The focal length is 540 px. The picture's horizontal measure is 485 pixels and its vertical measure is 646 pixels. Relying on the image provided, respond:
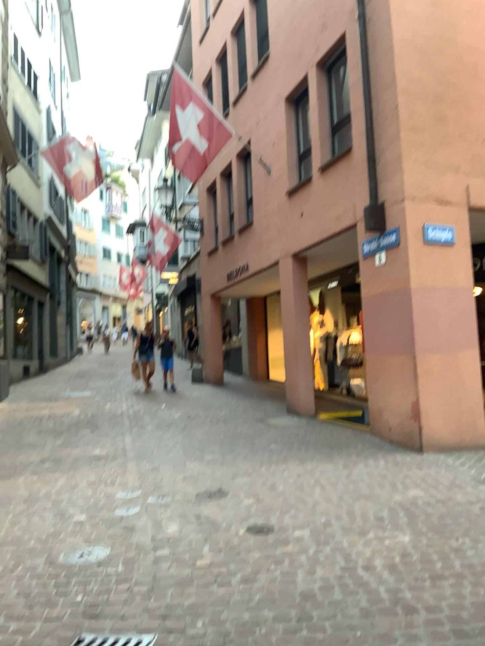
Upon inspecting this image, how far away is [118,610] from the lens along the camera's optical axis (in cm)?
264

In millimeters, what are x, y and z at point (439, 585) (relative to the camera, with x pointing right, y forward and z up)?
(1031, 2816, -1404)

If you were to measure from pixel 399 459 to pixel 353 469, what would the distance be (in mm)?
458

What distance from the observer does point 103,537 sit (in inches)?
148

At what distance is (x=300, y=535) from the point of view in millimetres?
3607

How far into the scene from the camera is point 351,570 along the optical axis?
302 cm

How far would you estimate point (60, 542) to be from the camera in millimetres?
3635

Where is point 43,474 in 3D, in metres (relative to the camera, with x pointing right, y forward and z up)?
(-1.79, 4.88, -1.43)

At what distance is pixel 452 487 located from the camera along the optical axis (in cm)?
406

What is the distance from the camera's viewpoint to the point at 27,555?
3377 mm

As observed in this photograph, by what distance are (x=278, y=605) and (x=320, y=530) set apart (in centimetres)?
108

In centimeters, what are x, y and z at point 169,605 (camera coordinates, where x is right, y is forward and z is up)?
(-36, 269, -144)

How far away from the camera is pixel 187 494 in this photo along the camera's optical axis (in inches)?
174

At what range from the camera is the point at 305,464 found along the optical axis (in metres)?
4.84
